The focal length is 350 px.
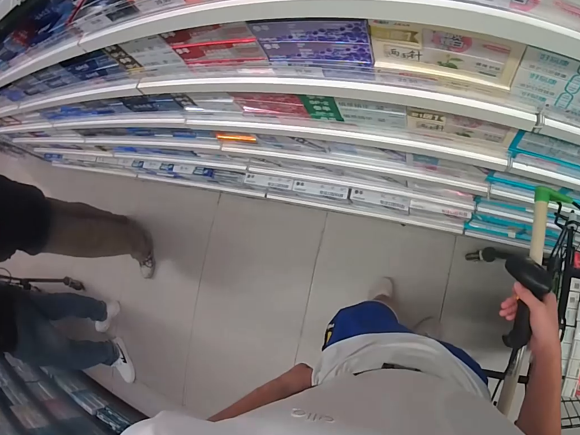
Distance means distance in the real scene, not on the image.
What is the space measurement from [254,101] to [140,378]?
5.611 ft

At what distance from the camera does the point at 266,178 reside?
1417 mm

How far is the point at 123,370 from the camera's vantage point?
1722mm

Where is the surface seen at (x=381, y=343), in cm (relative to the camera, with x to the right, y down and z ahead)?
(14.8, 21.1, 53.6)

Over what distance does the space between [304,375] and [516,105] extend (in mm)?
602

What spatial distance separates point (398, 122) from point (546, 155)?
334mm

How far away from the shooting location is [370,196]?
1.269 metres

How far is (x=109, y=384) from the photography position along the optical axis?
1699 mm

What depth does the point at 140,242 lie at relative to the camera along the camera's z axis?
5.914 feet

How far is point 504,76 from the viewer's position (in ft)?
1.390

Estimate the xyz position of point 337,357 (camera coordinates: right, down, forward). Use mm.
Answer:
(78, 244, 563)

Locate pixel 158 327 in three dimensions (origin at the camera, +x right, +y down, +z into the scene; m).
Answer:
(-0.747, 0.586, 1.762)

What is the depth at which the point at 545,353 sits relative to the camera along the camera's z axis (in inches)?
15.09

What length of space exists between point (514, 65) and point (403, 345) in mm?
475

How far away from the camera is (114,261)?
6.200ft

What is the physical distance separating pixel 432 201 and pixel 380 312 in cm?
53.0

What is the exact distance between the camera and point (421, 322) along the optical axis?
1314 millimetres

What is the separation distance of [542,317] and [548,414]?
0.512 ft
